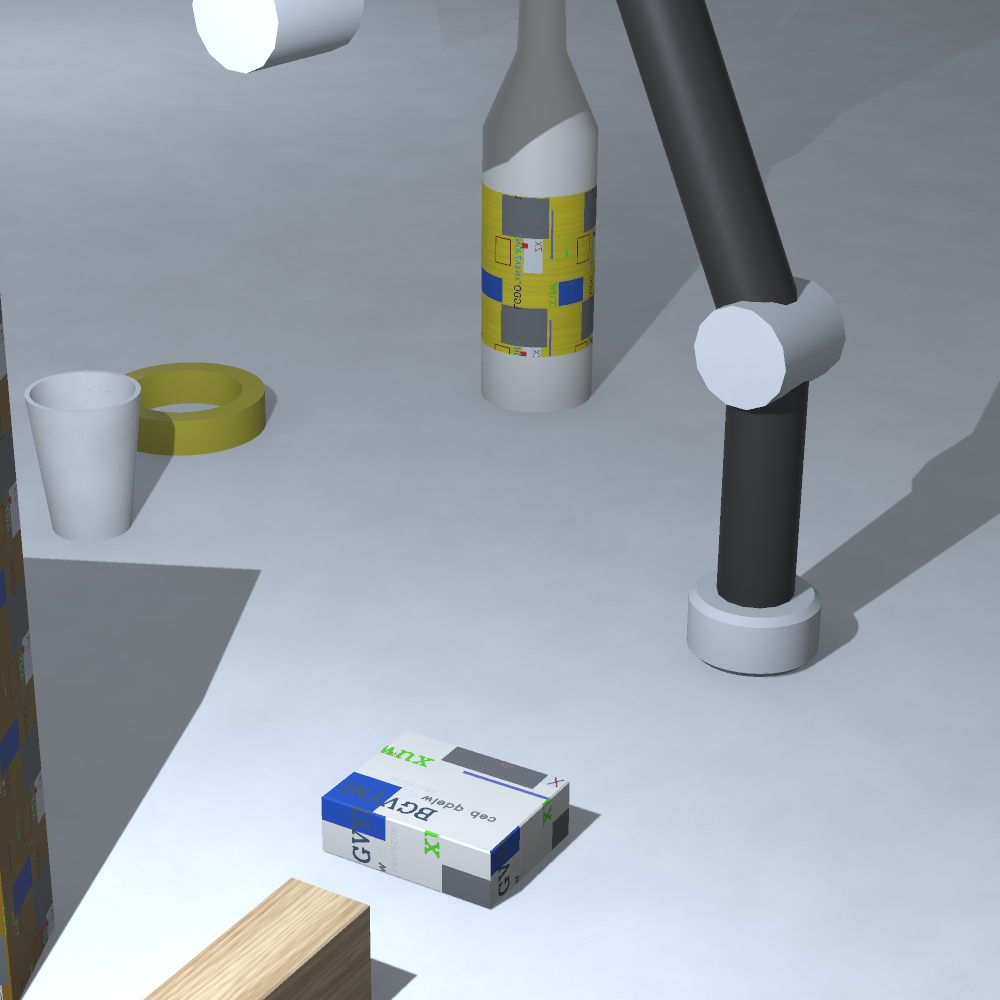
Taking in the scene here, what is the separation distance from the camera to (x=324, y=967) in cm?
89.8

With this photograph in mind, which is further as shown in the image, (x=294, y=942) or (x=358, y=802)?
(x=358, y=802)

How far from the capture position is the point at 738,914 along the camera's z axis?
998mm

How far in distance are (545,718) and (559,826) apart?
117 millimetres

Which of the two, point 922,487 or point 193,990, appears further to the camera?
point 922,487

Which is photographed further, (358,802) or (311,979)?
(358,802)

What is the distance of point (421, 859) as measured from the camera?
1.010 m

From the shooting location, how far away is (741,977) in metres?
0.956

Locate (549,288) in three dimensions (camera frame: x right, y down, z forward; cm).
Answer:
(3.3, -13.9, 149.5)

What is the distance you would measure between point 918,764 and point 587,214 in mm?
513

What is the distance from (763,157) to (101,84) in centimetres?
70.4

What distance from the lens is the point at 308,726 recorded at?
114.4cm

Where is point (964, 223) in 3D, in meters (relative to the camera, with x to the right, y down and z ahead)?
(0.394, -0.235, 1.929)

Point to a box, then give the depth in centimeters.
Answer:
(446,818), 101.2 centimeters

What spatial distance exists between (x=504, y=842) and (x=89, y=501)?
43.5 centimetres

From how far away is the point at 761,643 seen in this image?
1.183 metres

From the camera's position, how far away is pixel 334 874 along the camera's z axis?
1.024m

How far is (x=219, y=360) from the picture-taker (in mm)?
1616
